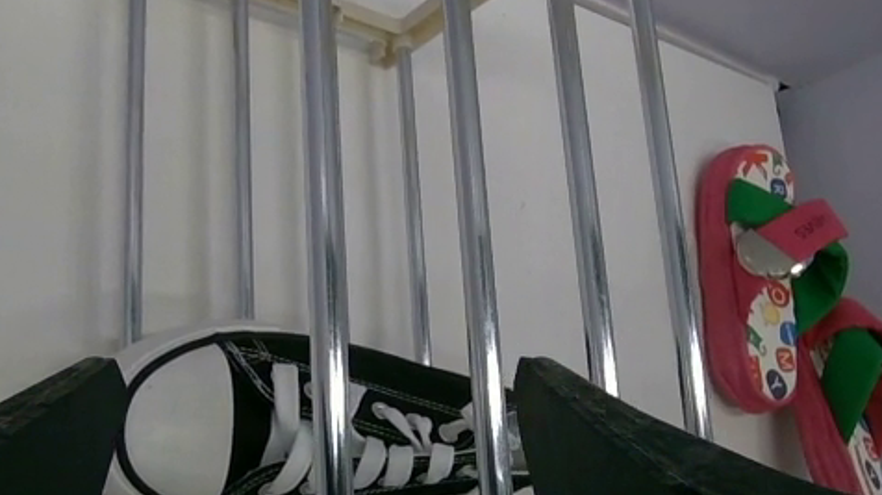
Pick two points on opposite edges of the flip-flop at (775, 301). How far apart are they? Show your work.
True size ≈ 24.2 cm
Edges: (765, 146), (783, 405)
Size in pixels = √((783 - 765)² + (405 - 146)²) = 260 px
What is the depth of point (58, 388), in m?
0.122
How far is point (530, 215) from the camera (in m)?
0.537
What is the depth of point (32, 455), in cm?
10.7
